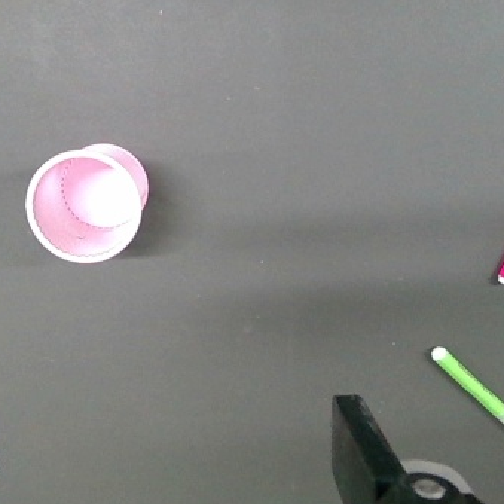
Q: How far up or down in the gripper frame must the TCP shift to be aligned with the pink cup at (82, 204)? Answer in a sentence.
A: Moving 4.1 centimetres up aligns it.
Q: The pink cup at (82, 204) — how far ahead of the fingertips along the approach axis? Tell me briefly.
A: Approximately 38.4 centimetres.
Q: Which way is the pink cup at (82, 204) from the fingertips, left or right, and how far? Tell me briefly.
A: Close to 10.3 centimetres to the left.
